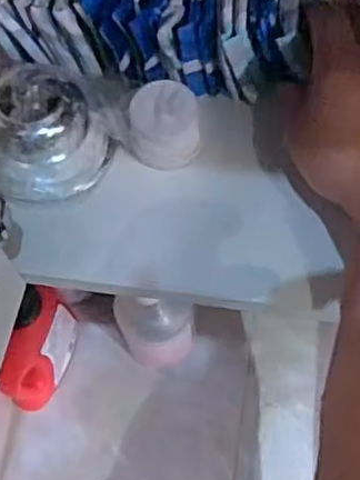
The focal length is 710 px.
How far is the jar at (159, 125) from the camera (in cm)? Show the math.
Edge pixels: (164, 79), (164, 170)
Actual size ≈ 6.2 cm
Apparent size = 170 - 79 = 91 px
Distance from the camera = focal length * actual size / apparent size = 710 * 6.2 / 91 = 48.4 cm
